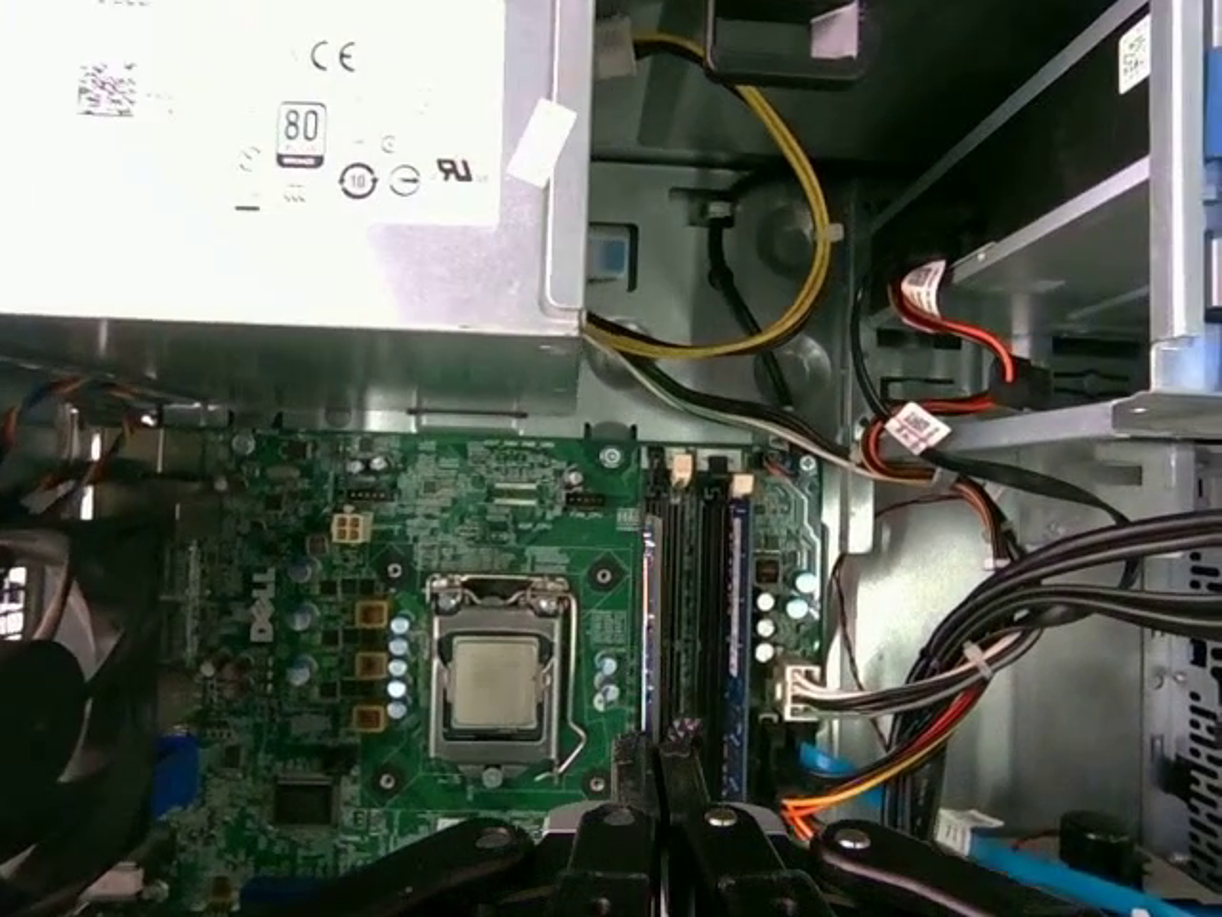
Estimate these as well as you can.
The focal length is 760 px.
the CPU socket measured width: 46 mm
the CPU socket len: 67 mm
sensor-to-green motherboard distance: 271 mm
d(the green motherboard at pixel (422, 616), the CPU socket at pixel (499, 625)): 28 mm
